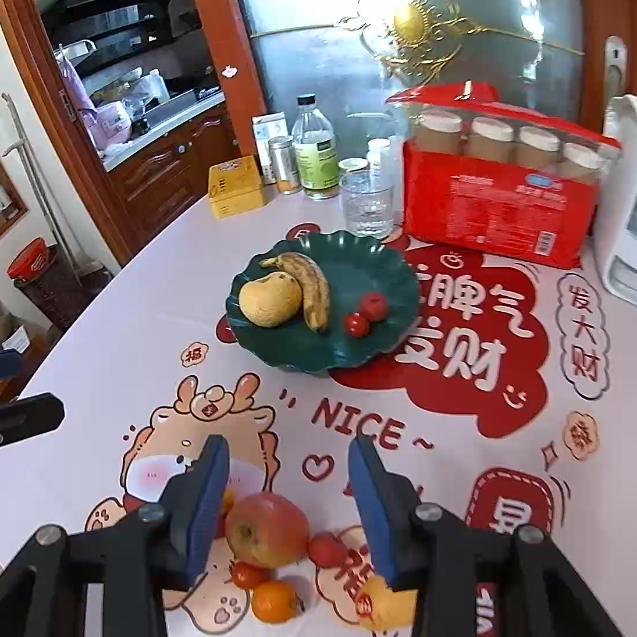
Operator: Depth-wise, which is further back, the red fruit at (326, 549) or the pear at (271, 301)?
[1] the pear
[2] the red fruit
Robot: [1] the pear
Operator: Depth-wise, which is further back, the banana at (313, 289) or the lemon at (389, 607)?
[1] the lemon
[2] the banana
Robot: [2] the banana
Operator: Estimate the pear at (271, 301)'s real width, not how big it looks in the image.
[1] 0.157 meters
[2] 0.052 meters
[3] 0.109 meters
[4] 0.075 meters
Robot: [4] 0.075 meters
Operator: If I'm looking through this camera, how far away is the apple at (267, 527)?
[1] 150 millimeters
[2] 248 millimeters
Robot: [2] 248 millimeters
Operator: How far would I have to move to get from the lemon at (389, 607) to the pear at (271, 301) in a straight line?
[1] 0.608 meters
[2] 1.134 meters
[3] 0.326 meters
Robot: [3] 0.326 meters
